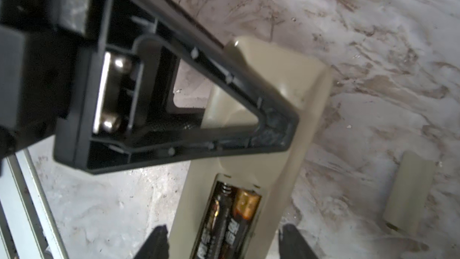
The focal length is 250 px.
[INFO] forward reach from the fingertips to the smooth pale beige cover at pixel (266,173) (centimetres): 2
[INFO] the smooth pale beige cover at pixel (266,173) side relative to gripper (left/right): right
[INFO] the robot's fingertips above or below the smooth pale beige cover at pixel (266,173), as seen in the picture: below
